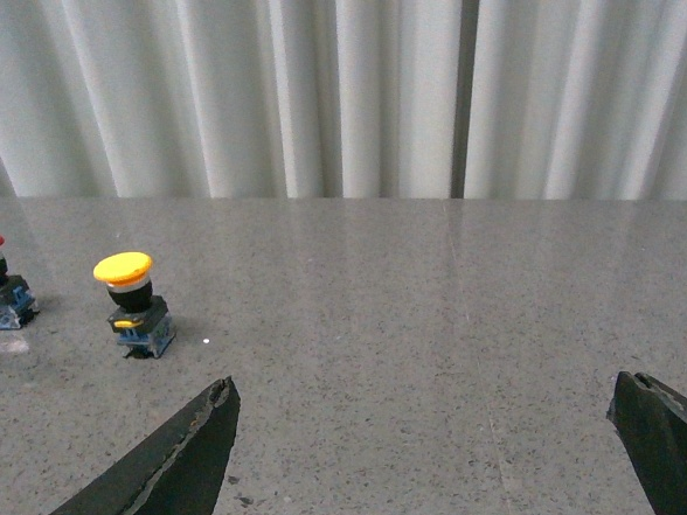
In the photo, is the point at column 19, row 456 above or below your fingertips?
Below
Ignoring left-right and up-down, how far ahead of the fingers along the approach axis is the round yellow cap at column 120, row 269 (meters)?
0.215 meters
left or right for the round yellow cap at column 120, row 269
Left
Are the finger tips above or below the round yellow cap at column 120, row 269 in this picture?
Below
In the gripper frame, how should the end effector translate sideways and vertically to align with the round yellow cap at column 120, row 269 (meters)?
0.189 meters to the left, 0.085 meters down
